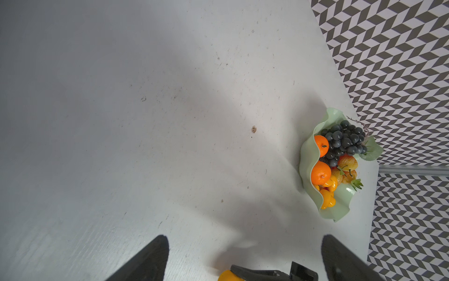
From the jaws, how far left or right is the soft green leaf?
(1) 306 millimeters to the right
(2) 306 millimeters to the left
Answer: (1) 306 millimeters to the right
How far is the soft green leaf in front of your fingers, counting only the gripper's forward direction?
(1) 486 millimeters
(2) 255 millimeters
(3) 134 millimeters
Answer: (2) 255 millimeters
